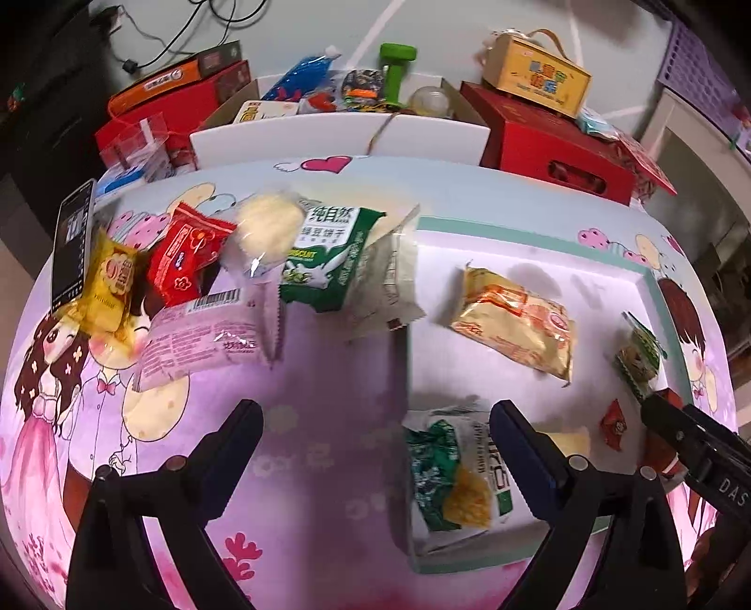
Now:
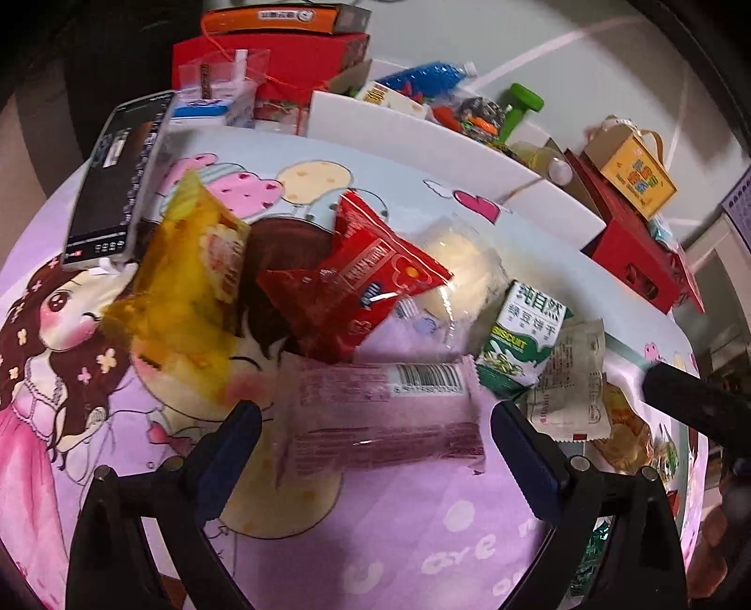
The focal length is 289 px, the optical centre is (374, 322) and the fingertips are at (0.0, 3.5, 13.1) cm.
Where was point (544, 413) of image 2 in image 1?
[351, 309]
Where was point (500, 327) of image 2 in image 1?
[294, 249]
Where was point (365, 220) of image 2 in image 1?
[183, 216]
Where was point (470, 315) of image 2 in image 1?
[276, 249]
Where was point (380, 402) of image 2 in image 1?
[177, 321]
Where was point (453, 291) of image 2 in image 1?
[247, 236]
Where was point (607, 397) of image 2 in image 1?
[464, 281]
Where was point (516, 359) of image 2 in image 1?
[306, 268]
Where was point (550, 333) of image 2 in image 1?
[339, 236]
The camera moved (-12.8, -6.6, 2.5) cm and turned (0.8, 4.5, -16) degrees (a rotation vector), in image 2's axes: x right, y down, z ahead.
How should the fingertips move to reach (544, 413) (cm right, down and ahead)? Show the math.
Same point in image 1: (351, 309)
Lens distortion: too large to triangulate
Depth by eye ≈ 14.9 cm
Right of the camera ≈ 10.4 cm
Down from the camera ≈ 5.6 cm
From the fingertips = (right, down, depth) − fingertips = (10.4, 5.6, 14.9) − (0.0, 3.5, 13.1) = (10.4, 2.1, 1.8) cm
Is that point where the fingertips would close? no
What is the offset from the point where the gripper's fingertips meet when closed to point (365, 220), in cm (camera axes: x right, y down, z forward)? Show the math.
Same point in image 1: (183, 216)
Lens distortion: too large to triangulate
Depth by eye ≈ 14.3 cm
Right of the camera ≈ -0.4 cm
Down from the camera ≈ -5.3 cm
From the fingertips = (right, down, depth) − fingertips = (-0.4, -5.3, 14.3) − (0.0, 3.5, 13.1) = (-0.4, -8.8, 1.2) cm
Is that point where the fingertips would close? no
